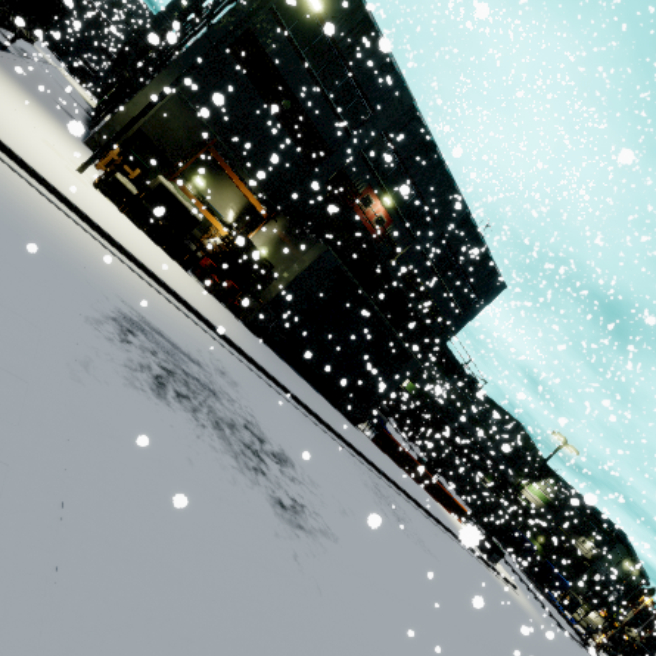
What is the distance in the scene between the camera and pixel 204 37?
2253 centimetres

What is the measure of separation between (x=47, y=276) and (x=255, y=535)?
215 inches

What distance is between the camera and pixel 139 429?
657 centimetres

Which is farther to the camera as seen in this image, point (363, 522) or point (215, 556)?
point (363, 522)

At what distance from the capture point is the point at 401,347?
24.4 m

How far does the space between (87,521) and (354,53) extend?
26593 mm

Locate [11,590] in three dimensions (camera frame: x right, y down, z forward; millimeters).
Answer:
(-2204, 1841, 3327)

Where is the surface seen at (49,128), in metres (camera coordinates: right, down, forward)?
(-9.95, -7.09, 17.90)

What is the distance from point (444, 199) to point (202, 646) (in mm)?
30388

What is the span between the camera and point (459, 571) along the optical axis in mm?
19001

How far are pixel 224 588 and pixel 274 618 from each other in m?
0.83

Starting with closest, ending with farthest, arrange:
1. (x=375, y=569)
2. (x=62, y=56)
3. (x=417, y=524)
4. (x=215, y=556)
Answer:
(x=215, y=556)
(x=375, y=569)
(x=417, y=524)
(x=62, y=56)

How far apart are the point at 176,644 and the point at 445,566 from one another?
15.8 meters

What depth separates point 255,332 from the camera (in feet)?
67.7

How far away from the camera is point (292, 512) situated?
348 inches

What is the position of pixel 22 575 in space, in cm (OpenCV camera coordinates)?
(-222, 182, 348)

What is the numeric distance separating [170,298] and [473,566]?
20.6 metres

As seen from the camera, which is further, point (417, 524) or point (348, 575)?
point (417, 524)

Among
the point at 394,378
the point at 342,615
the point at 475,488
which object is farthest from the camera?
the point at 475,488

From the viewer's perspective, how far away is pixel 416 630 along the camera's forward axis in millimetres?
9328

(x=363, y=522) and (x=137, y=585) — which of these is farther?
(x=363, y=522)

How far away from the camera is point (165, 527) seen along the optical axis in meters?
5.31

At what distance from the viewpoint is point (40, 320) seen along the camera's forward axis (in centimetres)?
677
